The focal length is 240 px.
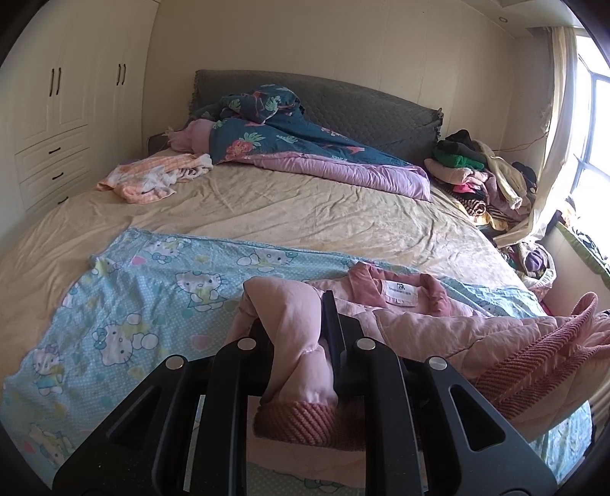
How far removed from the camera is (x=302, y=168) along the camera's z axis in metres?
1.08

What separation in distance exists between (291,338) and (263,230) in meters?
0.57

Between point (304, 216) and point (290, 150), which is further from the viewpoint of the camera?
point (290, 150)

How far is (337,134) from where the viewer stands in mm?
1300

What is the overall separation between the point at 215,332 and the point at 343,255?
0.35 metres

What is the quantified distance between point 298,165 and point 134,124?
2.04 metres

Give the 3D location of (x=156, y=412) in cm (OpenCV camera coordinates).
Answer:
(-4.1, 4.7, 4.2)

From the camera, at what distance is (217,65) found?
1.57 m

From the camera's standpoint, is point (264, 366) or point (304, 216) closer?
point (264, 366)

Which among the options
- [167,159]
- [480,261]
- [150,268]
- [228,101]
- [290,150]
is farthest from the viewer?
[228,101]

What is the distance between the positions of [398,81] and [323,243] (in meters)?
1.92

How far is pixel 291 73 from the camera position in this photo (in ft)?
5.36

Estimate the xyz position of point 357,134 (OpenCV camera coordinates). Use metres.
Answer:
(0.415, -0.856, 1.684)

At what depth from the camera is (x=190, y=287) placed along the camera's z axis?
1.313 ft

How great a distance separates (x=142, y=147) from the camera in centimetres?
196.5

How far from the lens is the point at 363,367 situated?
68 mm

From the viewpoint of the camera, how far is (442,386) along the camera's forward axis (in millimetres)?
51

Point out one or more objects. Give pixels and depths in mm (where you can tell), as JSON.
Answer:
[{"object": "grey headboard", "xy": [361, 106], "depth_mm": 1613}, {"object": "pink quilted jacket", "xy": [438, 328]}, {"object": "ribbed cuff", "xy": [305, 423], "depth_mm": 52}, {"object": "peach towel", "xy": [152, 177], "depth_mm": 740}, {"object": "dark floral quilt", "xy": [305, 145], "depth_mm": 1107}, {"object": "blue cat-print sheet", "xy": [152, 297], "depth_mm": 358}]
